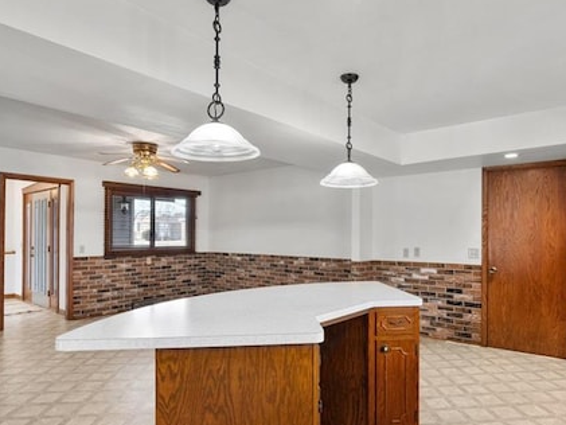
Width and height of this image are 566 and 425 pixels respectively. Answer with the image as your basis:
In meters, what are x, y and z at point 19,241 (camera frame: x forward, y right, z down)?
(8.13, -5.05, 0.59)

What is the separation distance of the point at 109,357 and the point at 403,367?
334 cm

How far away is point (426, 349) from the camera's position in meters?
4.29

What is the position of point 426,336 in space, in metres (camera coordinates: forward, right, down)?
(4.77, 1.84, 1.59)

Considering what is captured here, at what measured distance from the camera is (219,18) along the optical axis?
2.23m

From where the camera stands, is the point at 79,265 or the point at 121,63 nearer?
the point at 121,63

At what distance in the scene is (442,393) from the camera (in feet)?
10.1

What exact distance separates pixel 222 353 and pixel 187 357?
0.14 meters

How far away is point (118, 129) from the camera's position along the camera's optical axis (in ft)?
14.6

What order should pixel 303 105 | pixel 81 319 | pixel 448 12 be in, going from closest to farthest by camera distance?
pixel 448 12
pixel 303 105
pixel 81 319

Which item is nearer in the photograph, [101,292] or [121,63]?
[121,63]

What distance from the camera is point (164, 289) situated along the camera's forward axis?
7029mm

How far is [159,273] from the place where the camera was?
7000mm

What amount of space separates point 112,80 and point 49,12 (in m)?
0.44

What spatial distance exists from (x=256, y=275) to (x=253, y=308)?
4613 millimetres

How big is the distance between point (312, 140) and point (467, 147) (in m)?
1.70

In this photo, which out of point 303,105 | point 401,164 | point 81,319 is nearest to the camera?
point 303,105

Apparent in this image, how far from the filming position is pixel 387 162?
4.26 meters

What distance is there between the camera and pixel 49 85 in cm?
240

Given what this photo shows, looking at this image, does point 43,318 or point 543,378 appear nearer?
point 543,378

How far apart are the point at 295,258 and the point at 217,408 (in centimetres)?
454

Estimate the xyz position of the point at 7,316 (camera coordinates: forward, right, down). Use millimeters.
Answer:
(6358, -4169, 1614)

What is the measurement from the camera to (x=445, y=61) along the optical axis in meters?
2.62
